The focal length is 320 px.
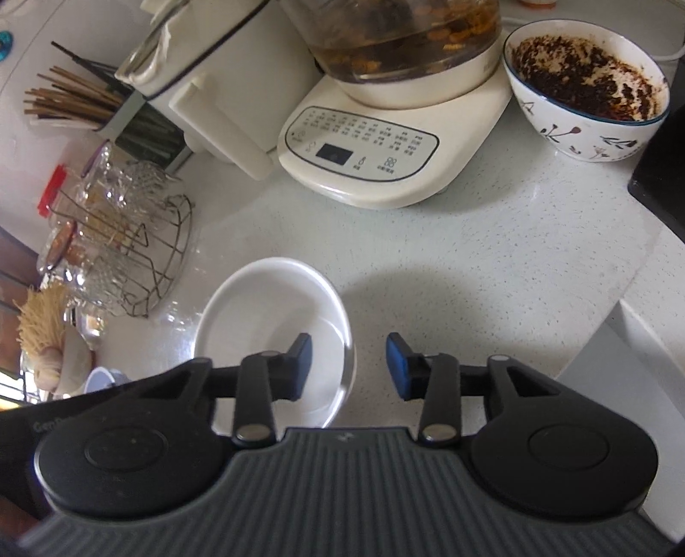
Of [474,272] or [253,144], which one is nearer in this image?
[474,272]

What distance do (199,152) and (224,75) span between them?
172 millimetres

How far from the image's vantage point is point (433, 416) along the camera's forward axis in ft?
0.203

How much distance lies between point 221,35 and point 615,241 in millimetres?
329

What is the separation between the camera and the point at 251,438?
0.053 meters

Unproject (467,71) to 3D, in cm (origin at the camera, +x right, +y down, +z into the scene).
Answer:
(8.2, -13.1, 17.6)

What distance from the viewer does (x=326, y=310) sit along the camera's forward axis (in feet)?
0.678

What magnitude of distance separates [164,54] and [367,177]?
20.0cm

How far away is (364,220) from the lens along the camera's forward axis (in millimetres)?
233

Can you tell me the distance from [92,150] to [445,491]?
0.565m

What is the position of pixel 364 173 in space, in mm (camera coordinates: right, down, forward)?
(11, -59, 204)

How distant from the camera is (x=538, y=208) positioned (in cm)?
17.8

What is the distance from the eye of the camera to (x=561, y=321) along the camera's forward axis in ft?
0.488

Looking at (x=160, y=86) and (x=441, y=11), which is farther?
(x=160, y=86)

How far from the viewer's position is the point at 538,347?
15.0 cm

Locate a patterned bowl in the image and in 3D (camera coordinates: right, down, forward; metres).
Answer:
[587, 90], at (0.193, -0.138, 0.170)

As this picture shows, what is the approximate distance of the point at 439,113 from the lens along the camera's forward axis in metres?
0.195

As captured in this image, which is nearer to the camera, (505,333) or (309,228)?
(505,333)
